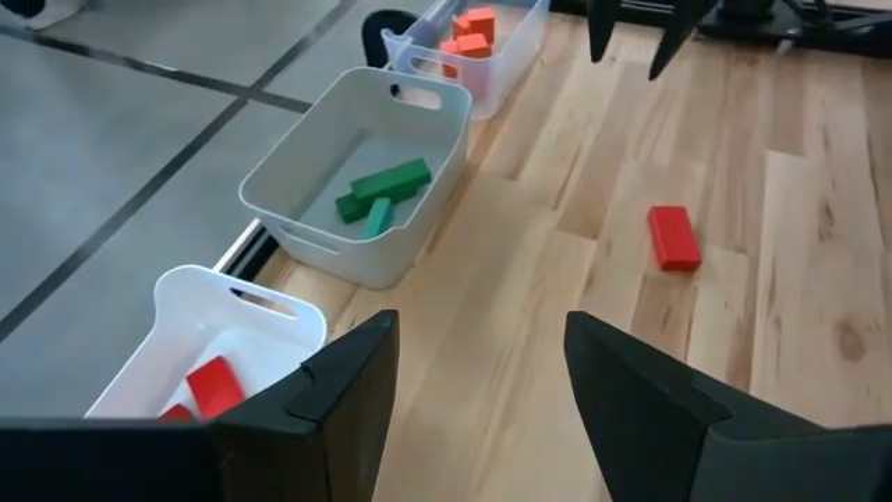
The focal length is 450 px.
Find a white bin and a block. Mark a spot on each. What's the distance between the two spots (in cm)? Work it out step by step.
White bin: pixel (364, 131), depth ≈ 49.5 cm
Block: pixel (676, 250), depth ≈ 38.0 cm
Offset in the image plane ≈ 31.4 cm
Depth offset = 49.5 − 38.0 = 11.5 cm
Total distance = √(offset in the image plane² + depth offset²) = √(31.4² + 11.5²) = 33.4 cm
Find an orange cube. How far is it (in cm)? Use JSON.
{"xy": [484, 23], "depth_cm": 53.1}
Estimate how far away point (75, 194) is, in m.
1.848
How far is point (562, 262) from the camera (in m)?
0.398
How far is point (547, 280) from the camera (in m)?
0.389
